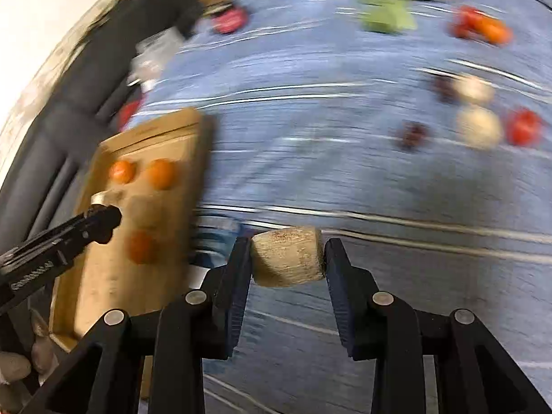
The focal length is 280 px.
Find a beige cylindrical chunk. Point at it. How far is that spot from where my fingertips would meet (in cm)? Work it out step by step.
Where the fingertips would meet: pixel (287, 249), depth ≈ 12.9 cm
Beige cylindrical chunk: pixel (288, 257), depth ≈ 11.3 cm
Forward = object depth − fingertip depth = 11.3 − 12.9 = -1.6 cm
Right of the fingertips ≈ 0.0 cm
Down from the fingertips ≈ -0.1 cm
Total distance = √(forward² + right² + down²) = √((-1.6)² + 0.0² + (-0.1)²) = 1.6 cm
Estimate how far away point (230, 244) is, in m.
0.233
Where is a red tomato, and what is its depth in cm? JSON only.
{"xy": [521, 137], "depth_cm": 15.2}
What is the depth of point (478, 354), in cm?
4.8
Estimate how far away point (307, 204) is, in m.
0.222
